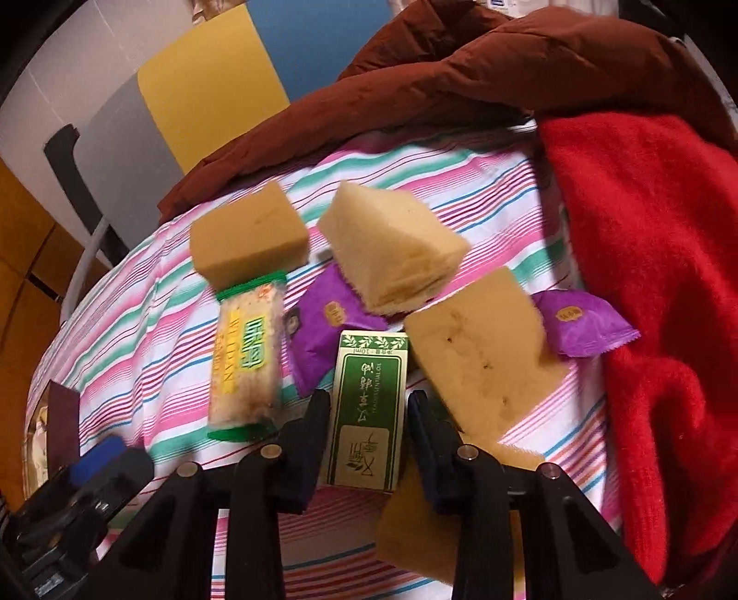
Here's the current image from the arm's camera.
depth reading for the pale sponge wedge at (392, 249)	12.1 centimetres.
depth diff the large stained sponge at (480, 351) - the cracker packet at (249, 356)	-3.9 centimetres.
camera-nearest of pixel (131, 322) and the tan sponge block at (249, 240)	The tan sponge block at (249, 240).
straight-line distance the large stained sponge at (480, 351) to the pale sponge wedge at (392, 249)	5.8 centimetres.
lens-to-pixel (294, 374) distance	16.0 centimetres.
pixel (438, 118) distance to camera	22.3 centimetres.
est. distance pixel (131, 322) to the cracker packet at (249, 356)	22.2 centimetres.
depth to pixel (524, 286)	15.8 centimetres.
